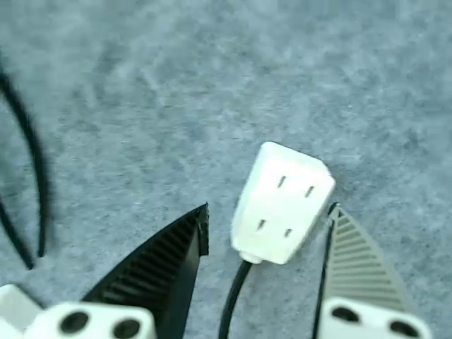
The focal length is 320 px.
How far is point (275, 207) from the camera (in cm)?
13.1
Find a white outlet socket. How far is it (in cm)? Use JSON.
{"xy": [282, 201], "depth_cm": 12.9}
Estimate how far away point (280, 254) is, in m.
0.141
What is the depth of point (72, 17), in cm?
11.6
